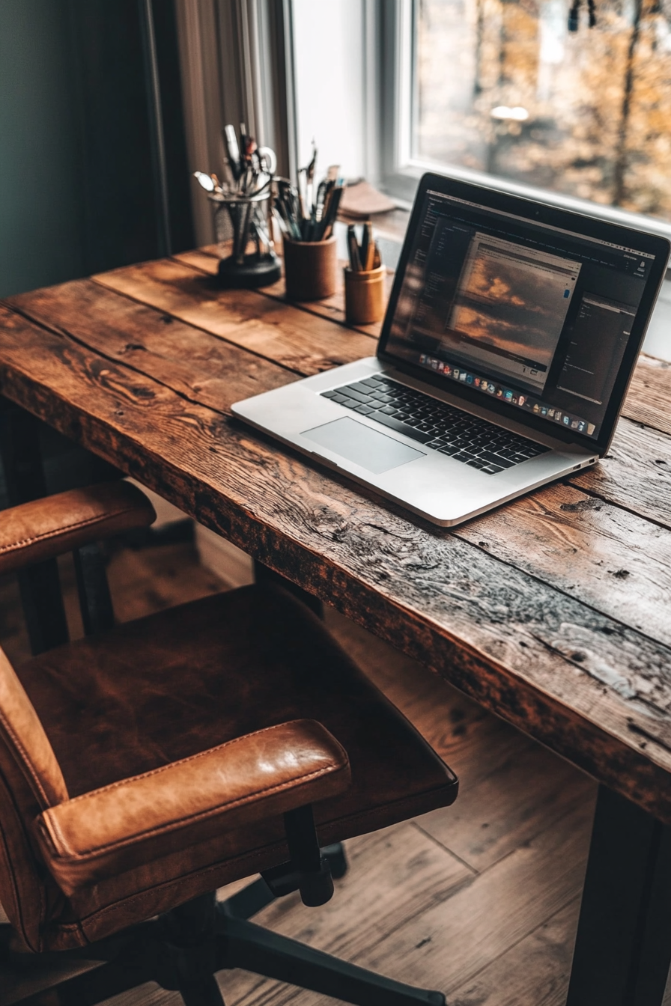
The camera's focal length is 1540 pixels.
(1) I'm curious how wide the chair armrest at x=189, y=801 is.
Solution: 0.08 meters
(2) I need the width of the small wooden cup at x=310, y=269.
Solution: 0.08 meters
(3) The pencil cup stand at x=243, y=234: how wide?
Solution: 0.08 meters
(4) I need the length of the pencil cup stand at x=243, y=234.
Solution: 0.13 meters
(5) the chair seat cushion, width
Solution: 0.41 meters
(6) The laptop keyboard — depth?
Solution: 1.76 meters
